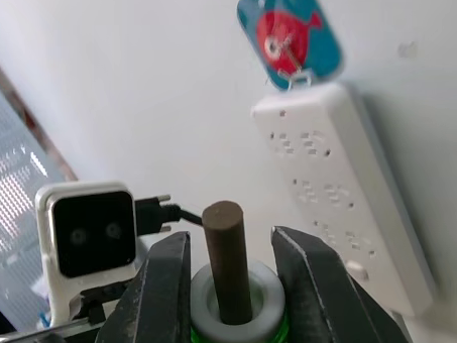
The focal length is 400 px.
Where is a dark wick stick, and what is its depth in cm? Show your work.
Pixel: (226, 258)
Opposite edges: (220, 201), (233, 324)
Size in pixels = sqrt((233 - 220)^2 + (324 - 201)^2) = 124 px
True size: about 2.6 cm
Distance from the camera = focal length * true size / size in pixels = 400 * 2.6 / 124 = 8.4 cm
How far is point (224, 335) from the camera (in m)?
0.080
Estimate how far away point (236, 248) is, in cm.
7.7
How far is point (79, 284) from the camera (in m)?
0.209
